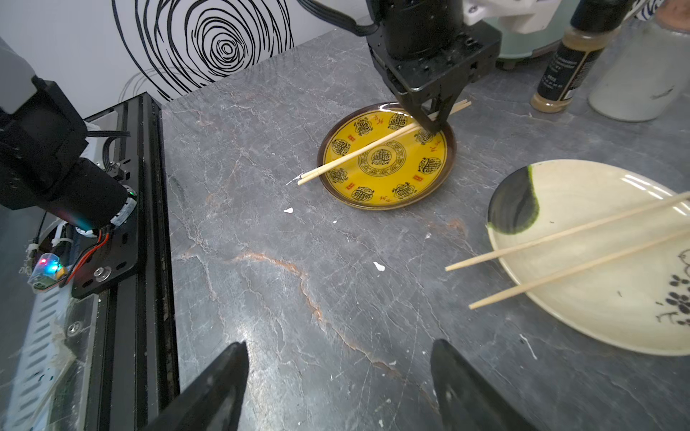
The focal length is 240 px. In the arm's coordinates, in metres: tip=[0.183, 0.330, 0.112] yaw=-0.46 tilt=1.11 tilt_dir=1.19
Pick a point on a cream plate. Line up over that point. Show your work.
Cream plate: at (597, 194)
Spot straight below the gripper: (361, 377)
Gap right in the image ≈ 0.215 m
Gap up in the image ≈ 0.124 m
Image right, in the arm's axes = (cos(yaw), sin(yaw)) = (cos(-0.46), sin(-0.46)) = (0.896, -0.444)
Image up, in the arm's axes = (-sin(yaw), cos(yaw)) = (0.444, 0.896)
Move = gap right × image right + gap up × image up = 0.215 × (0.896, -0.444) + 0.124 × (0.444, 0.896) = (0.248, 0.016) m
Target = tip + move = (0.183, 0.330) + (0.248, 0.016) = (0.431, 0.346) m
Distance to move = √(0.248² + 0.016²) = 0.249 m
Already lined up (within 0.02 m)? 0.249 ≥ 0.02, so no
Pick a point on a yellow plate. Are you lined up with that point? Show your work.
Yellow plate: at (389, 191)
Spot straight below the gripper: (361, 377)
Gap right in the image ≈ 0.039 m
Gap up in the image ≈ 0.156 m
Image right, in the arm's axes = (cos(yaw), sin(yaw)) = (cos(-0.46), sin(-0.46)) = (0.896, -0.444)
Image up, in the arm's axes = (-sin(yaw), cos(yaw)) = (0.444, 0.896)
Move = gap right × image right + gap up × image up = 0.039 × (0.896, -0.444) + 0.156 × (0.444, 0.896) = (0.104, 0.122) m
Target = tip + move = (0.183, 0.330) + (0.104, 0.122) = (0.287, 0.452) m
Distance to move = √(0.104² + 0.122²) = 0.160 m
Lined up (within 0.02 m)? 0.160 ≥ 0.02, so no
